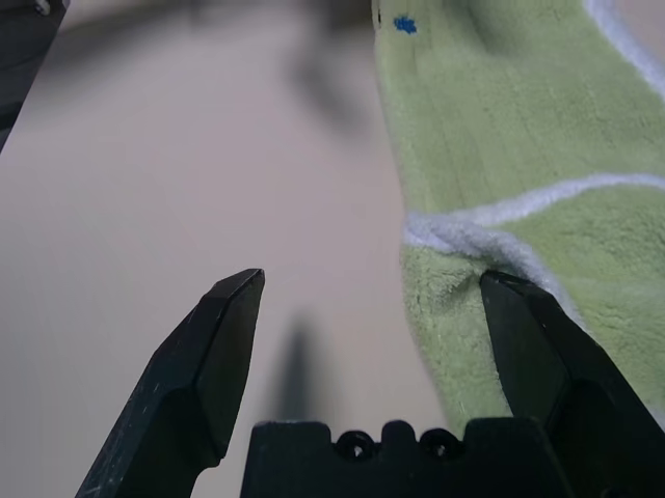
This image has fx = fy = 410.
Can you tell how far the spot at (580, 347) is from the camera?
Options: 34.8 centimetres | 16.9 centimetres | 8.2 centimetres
8.2 centimetres
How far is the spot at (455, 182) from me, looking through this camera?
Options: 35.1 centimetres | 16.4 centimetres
16.4 centimetres
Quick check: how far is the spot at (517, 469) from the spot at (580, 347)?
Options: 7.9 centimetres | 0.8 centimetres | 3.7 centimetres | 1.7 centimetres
3.7 centimetres
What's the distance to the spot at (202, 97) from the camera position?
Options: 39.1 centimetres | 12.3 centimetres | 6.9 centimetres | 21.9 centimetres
21.9 centimetres
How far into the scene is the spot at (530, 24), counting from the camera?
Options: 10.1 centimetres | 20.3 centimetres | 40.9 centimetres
20.3 centimetres
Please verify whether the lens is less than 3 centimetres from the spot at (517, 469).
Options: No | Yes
No
